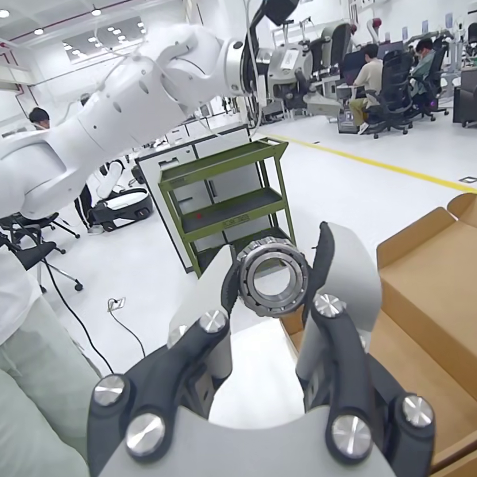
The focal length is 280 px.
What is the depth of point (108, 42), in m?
5.48
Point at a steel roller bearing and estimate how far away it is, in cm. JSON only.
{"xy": [271, 248], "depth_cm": 11.8}
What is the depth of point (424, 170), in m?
2.29
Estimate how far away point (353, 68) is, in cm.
357.1
